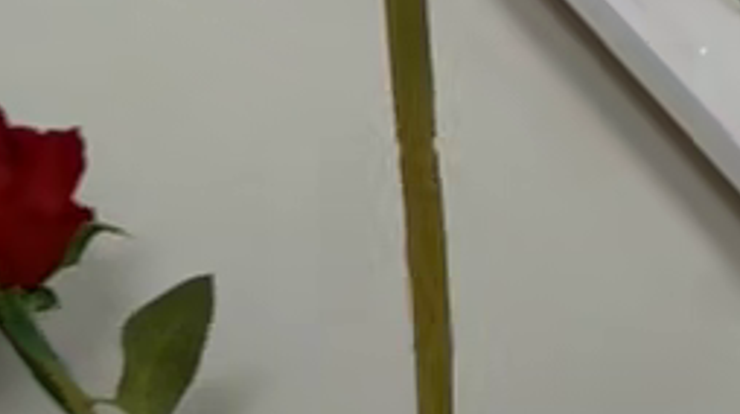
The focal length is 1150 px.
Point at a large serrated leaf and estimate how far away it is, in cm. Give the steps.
Position in the image: (161, 348)
Endpoints: (123, 338), (198, 362)
Size in the image = sqrt((198 - 123)^2 + (362 - 338)^2) = 79 px
Physical size ≈ 2.7 cm
Depth = focal length * physical size / size in the image = 1150 * 2.7 / 79 = 39.3 cm
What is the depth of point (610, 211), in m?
0.620
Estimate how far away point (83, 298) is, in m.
0.433
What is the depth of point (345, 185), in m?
0.532
